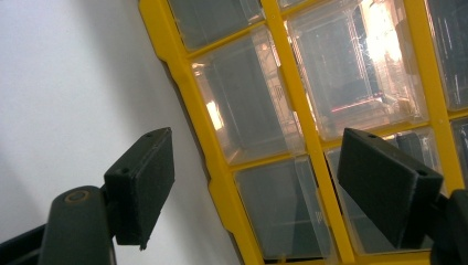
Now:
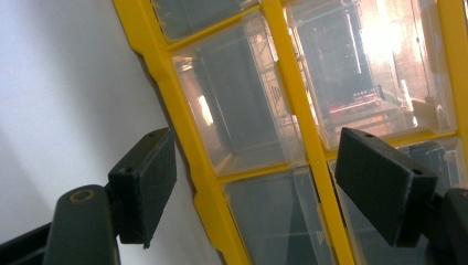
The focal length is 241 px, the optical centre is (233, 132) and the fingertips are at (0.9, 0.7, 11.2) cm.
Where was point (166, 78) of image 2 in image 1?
[186, 82]
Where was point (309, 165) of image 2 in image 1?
[308, 154]
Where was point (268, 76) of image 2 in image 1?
[274, 82]
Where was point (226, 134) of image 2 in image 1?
[235, 131]
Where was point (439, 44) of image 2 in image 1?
[410, 51]
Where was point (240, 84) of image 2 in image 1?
[248, 87]
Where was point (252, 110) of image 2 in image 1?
[259, 110]
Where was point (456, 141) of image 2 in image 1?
[428, 130]
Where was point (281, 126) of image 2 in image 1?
[284, 124]
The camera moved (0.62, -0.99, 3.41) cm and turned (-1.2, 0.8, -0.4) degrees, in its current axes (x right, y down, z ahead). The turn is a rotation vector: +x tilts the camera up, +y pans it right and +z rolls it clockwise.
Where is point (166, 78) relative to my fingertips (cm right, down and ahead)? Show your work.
Match in image 1: (186, 82)
Lens distortion: small
Without the rotation = (186, 82) rotated by (1.2, -0.8, 0.4) degrees = (183, 76)
Parallax in x = 183 − 166 = 17 px
Pixels from centre = 183 − 233 = -50 px
Depth = (focal length × move right − pixels from centre × move ahead) / parallax = (241 × 0.62 − (-50) × 3.41) / 17 = (149.42 − (-170.5)) / 17 = 319.92 / 17 = 18.8 cm
Right of the camera = (x − centre x) × depth / focal length = (166 − 233) × 18.8 / 241 = -5.2 cm
Down from the camera = (y − centre y) × depth / focal length = (78 − 132) × 18.8 / 241 = -4.2 cm
From the fingertips = (right, down, depth) − fingertips = (-5.2, -4.2, 18.8) − (0.9, 0.7, 11.2) = (-6.1, -4.9, 7.6) cm
If I closed now, would that point be between the fingertips? no
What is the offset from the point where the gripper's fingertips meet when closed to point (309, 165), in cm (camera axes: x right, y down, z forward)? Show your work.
Match in image 1: (308, 154)
Lens distortion: small
Without the rotation = (308, 154) rotated by (1.2, -0.8, 0.4) degrees = (304, 149)
Parallax in y = 149 − 165 = -16 px
Pixels from centre = 149 − 132 = 17 px
Depth = (focal length × move down − pixels from centre × move ahead) / parallax = (241 × (-0.99) − 17 × 3.41) / (-16) = (-238.59 − 57.97) / (-16) = -296.56 / (-16) = 18.5 cm
Right of the camera = (x − centre x) × depth / focal length = (309 − 233) × 18.5 / 241 = 5.8 cm
Down from the camera = (y − centre y) × depth / focal length = (165 − 132) × 18.5 / 241 = 2.5 cm
From the fingertips = (right, down, depth) − fingertips = (5.8, 2.5, 18.5) − (0.9, 0.7, 11.2) = (4.9, 1.8, 7.3) cm
If I closed now, would that point be between the fingertips? no
